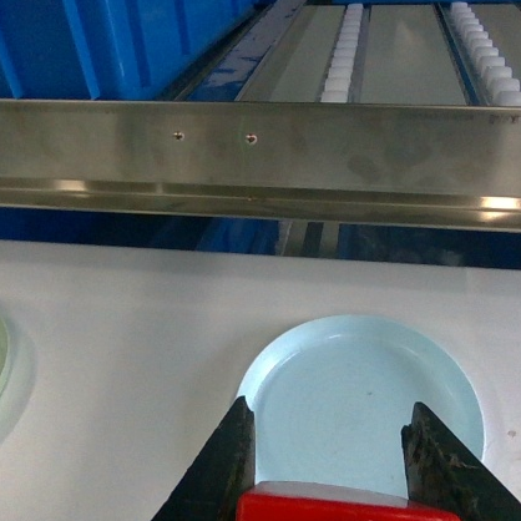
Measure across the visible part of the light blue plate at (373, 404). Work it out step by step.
True size ≈ 18.5 cm
Endpoints: (238, 391), (480, 415)
Apparent size = √((480 - 238)² + (415 - 391)²) = 243 px
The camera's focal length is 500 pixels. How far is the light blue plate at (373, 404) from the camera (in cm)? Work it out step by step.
Distance from the camera = focal length · true size / apparent size = 500 · 18.5 / 243 = 38.1 cm
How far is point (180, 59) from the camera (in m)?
0.438
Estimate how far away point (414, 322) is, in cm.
45.1
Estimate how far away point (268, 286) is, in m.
0.491
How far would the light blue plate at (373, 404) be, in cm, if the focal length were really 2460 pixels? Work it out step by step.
Distance from the camera = focal length · true size / apparent size = 2460 · 18.5 / 243 = 187.3 cm
